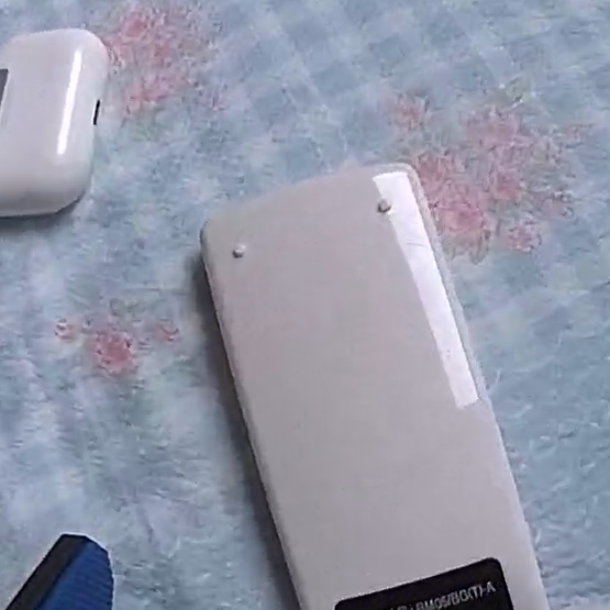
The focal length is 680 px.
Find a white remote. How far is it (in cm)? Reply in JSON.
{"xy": [378, 448], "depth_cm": 14.9}
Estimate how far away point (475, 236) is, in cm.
17.2
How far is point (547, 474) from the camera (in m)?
0.16
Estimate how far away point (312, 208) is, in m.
0.16
